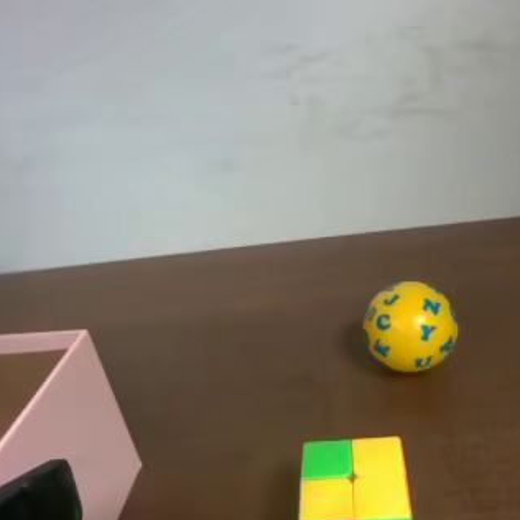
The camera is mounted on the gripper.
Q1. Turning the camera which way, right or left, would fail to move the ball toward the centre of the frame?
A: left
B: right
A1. A

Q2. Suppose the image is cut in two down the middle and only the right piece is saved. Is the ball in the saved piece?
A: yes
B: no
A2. A

